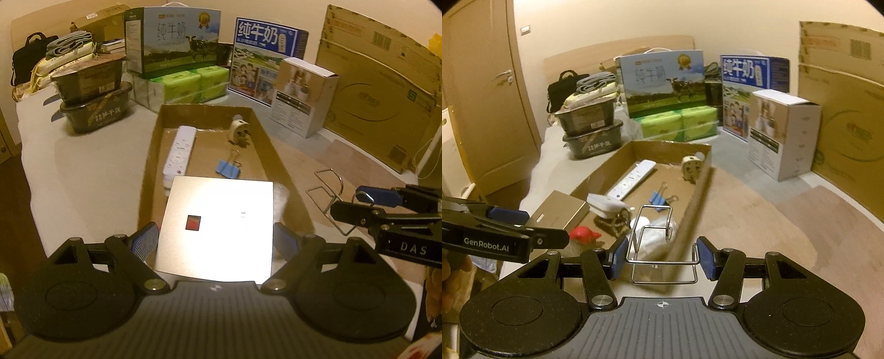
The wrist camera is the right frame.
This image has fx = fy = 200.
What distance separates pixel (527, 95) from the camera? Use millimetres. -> 1306 mm
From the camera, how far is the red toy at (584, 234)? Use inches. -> 11.8 in
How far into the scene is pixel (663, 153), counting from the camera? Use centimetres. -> 51.9 cm
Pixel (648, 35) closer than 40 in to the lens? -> no
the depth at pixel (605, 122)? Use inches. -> 24.2 in
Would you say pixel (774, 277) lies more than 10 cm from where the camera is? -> no
